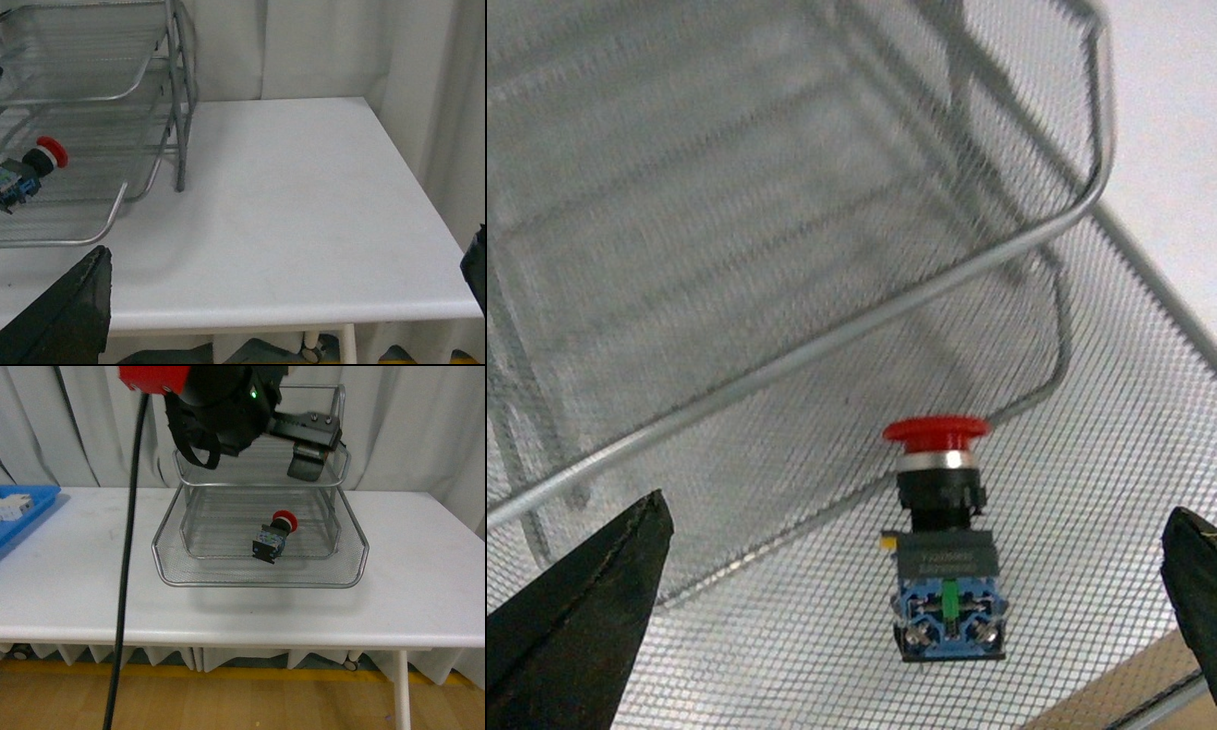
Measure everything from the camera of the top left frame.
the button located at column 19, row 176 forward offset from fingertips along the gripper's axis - 0.255 meters
